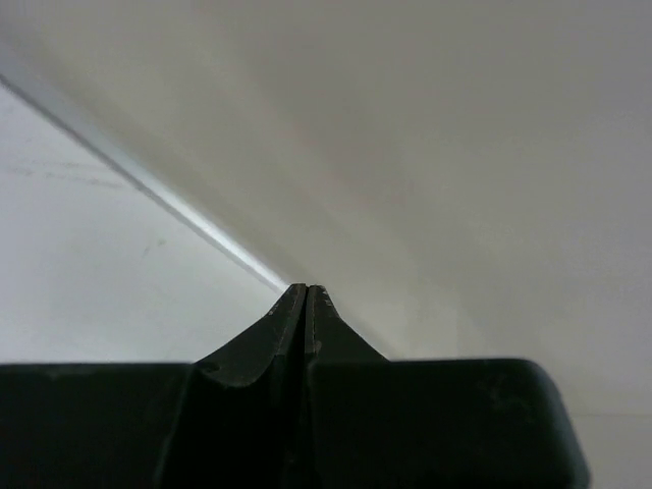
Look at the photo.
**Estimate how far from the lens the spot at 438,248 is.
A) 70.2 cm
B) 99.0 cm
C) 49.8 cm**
C

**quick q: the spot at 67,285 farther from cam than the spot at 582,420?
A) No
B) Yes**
A

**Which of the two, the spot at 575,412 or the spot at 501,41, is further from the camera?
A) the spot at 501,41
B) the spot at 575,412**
B

